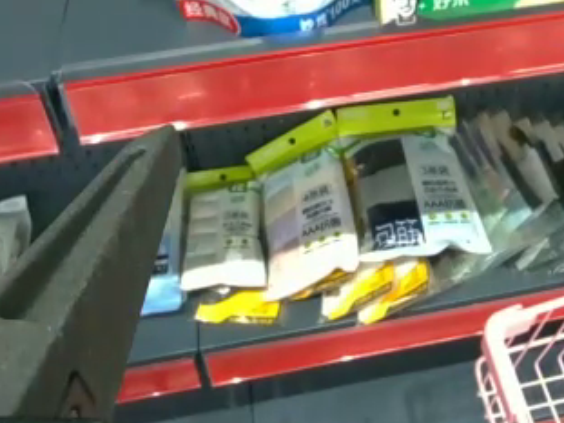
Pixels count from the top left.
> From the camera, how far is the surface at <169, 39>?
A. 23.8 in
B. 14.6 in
B.
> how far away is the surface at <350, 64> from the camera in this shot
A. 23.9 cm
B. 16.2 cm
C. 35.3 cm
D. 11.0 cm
C.
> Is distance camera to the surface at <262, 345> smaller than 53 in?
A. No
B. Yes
B.
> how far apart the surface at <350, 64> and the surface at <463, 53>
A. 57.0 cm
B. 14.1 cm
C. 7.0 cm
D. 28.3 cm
C.
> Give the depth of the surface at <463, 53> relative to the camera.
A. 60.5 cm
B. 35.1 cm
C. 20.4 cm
B.
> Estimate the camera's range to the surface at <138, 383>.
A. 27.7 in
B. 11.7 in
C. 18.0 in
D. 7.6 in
A.
